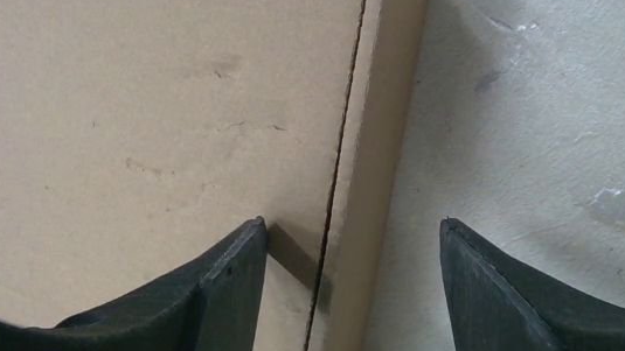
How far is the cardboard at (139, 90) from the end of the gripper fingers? 7.9 cm
